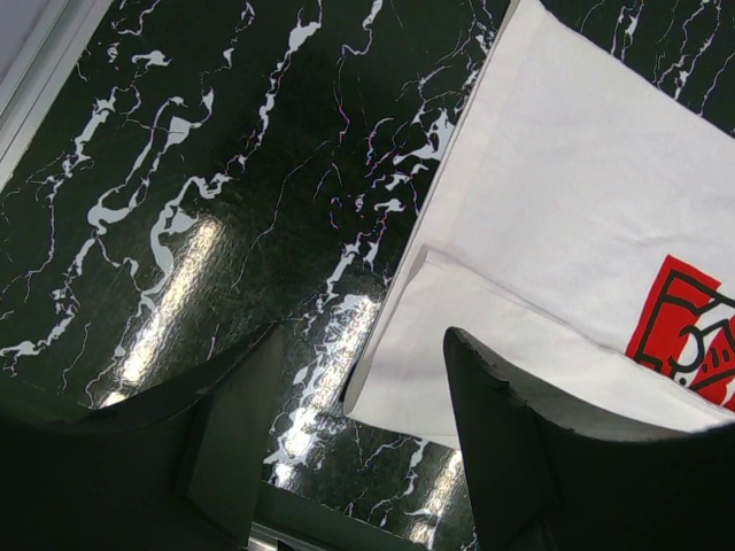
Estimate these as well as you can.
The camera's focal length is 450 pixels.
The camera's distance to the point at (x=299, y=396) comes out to 0.333 metres.
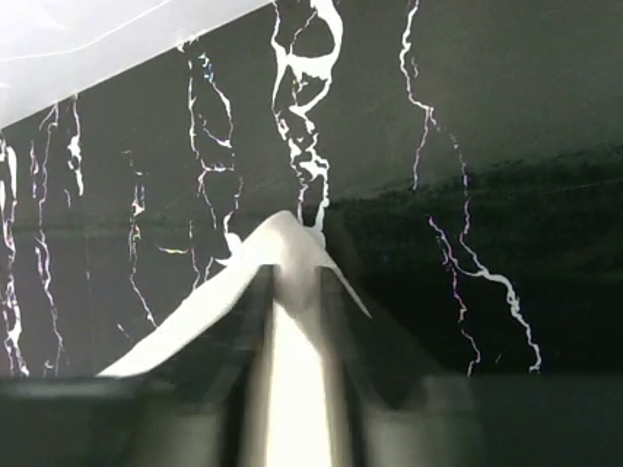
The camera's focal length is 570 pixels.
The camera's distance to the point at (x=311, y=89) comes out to 0.163 metres.
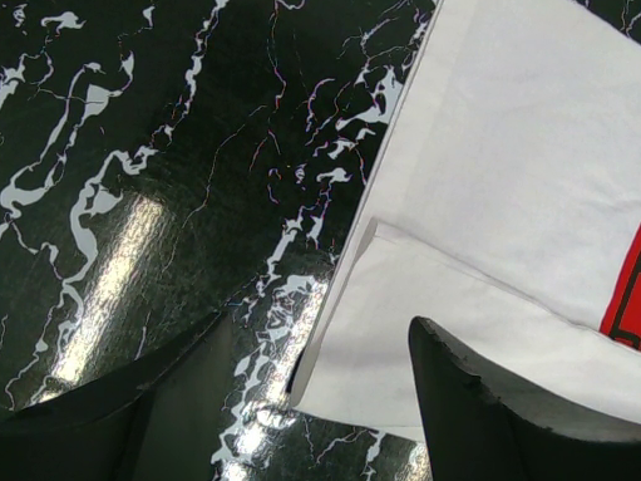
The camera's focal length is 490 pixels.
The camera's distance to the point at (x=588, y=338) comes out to 0.370 metres.
